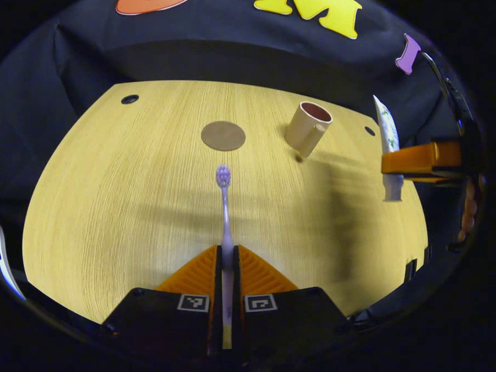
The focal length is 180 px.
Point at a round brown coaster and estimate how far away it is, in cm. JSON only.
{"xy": [223, 135], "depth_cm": 34.7}
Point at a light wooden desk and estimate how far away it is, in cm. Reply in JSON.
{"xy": [127, 195], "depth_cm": 24.8}
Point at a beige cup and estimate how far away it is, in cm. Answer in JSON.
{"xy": [305, 127], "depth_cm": 29.7}
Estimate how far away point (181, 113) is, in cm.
37.9
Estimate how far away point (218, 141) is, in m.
0.34
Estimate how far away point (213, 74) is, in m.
0.48
